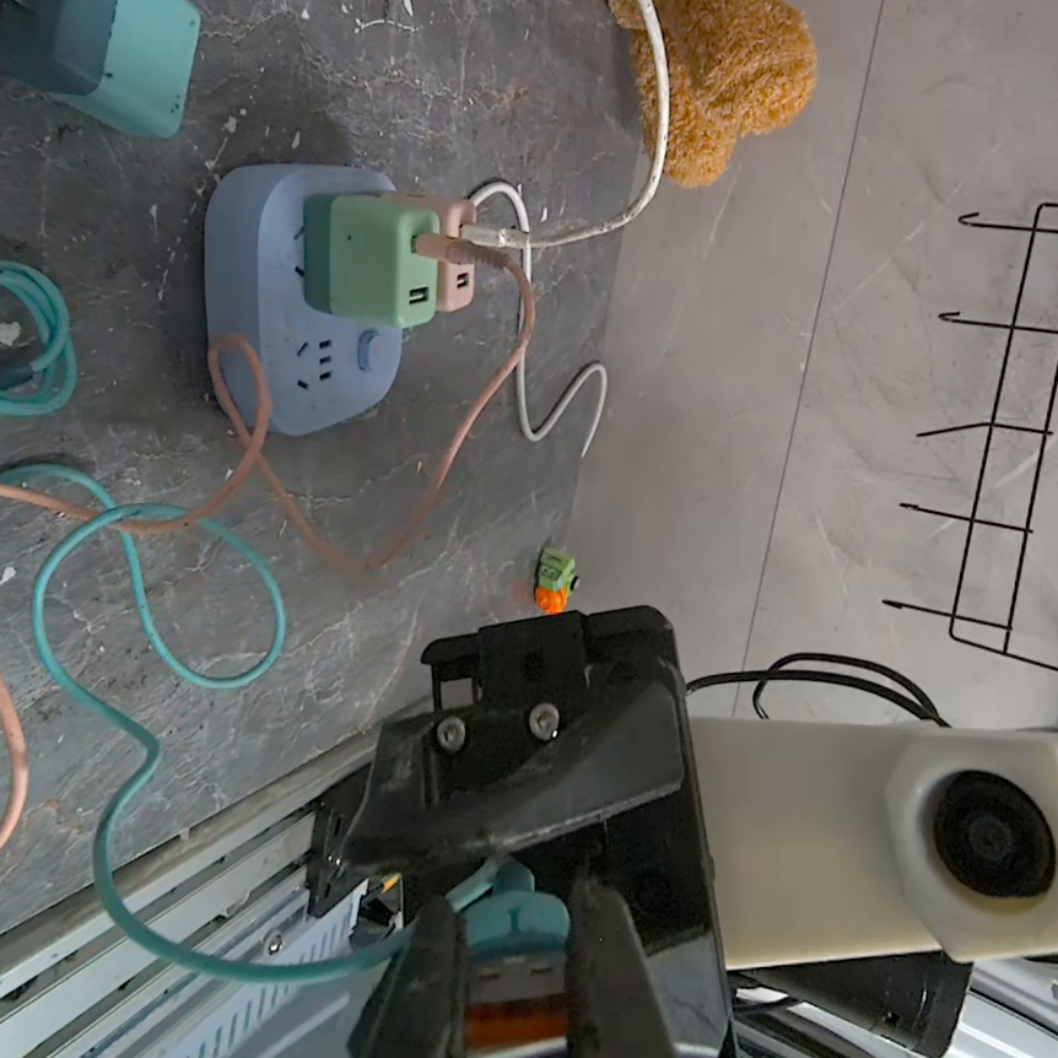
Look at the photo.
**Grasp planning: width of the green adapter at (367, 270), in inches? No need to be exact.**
2 in

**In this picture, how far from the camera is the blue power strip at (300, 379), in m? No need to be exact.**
0.32 m

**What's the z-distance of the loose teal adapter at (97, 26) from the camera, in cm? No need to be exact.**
22 cm

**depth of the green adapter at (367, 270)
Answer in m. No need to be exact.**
0.30 m

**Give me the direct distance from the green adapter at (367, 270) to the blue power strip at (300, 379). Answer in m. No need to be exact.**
0.05 m

